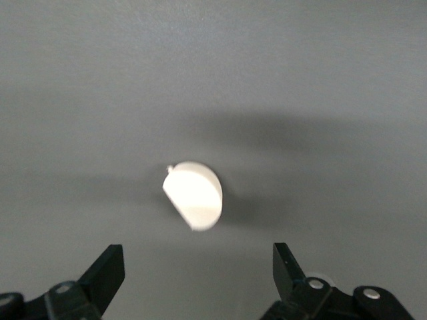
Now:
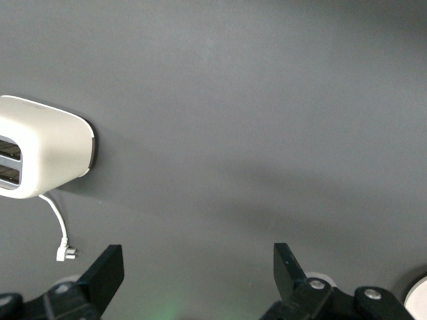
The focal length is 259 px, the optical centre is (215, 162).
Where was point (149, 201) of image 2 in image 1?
hidden
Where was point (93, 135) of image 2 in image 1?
out of view
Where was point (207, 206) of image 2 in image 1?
[127, 297]
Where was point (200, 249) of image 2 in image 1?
out of view
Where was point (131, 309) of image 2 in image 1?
out of view
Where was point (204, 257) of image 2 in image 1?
out of view
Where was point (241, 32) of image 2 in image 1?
out of view
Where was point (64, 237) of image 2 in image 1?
out of view
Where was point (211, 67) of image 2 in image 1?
[62, 61]
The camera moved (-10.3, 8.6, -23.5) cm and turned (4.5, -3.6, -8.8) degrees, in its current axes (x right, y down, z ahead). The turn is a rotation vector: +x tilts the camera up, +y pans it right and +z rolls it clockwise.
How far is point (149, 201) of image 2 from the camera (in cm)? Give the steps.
Same point in image 1: hidden, so can't triangulate
Estimated depth ≈ 57.0 cm
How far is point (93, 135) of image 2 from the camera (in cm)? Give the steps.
Same point in image 1: out of view, so can't triangulate
Estimated depth ≈ 53.2 cm
